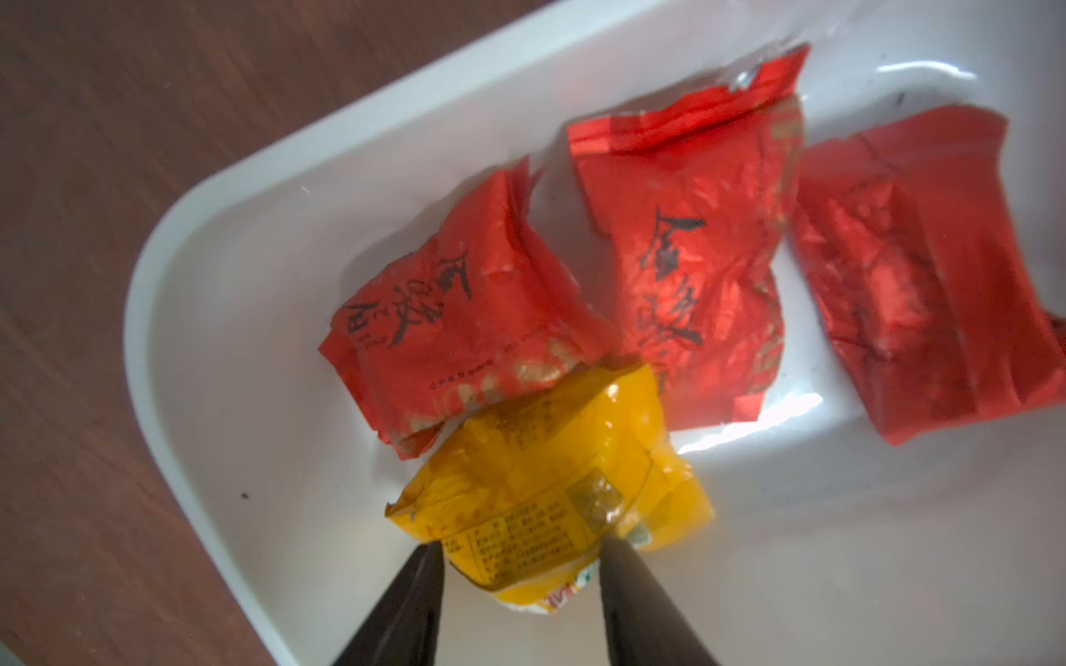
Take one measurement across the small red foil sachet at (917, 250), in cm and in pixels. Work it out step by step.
True span ≈ 8.3 cm
Edges: (885, 126), (963, 423)
Span in pixels = sqrt((963 - 885)^2 + (423 - 126)^2) = 307 px
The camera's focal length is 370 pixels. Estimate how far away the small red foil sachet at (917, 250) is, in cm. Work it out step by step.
Distance = focal length * true span / span in pixels = 370 * 8.3 / 307 = 10.0 cm
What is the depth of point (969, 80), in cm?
9.8
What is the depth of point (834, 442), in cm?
13.8
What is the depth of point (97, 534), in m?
0.208
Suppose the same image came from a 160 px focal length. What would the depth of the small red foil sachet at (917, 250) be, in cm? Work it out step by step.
Distance = focal length * true span / span in pixels = 160 * 8.3 / 307 = 4.3 cm
